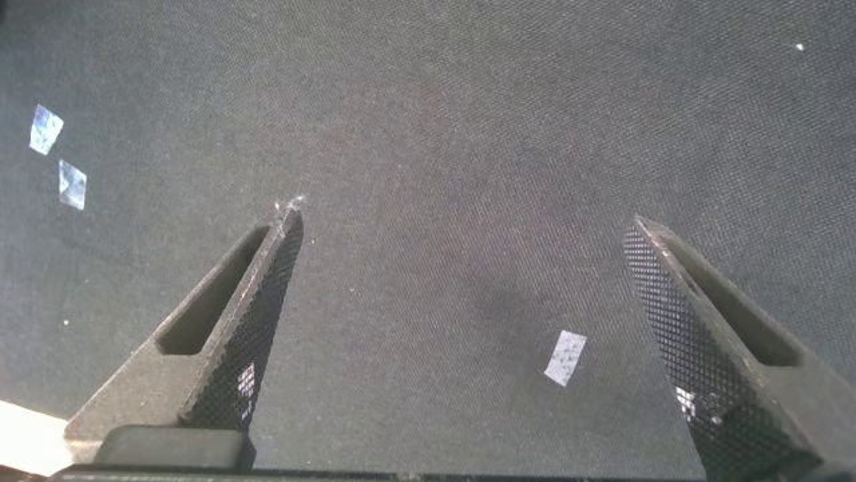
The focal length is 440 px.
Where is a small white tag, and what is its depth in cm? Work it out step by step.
Location: (569, 346)
Edge pixels: (555, 381), (575, 334)
Size in pixels = sqrt((575 - 555)**2 + (381 - 334)**2) = 51 px
Actual size ~ 2.9 cm
Depth = focal length * actual size / size in pixels = 440 * 2.9 / 51 = 25.0 cm
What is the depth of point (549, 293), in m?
0.227
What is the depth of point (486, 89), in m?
0.209
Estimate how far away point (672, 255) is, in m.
0.109
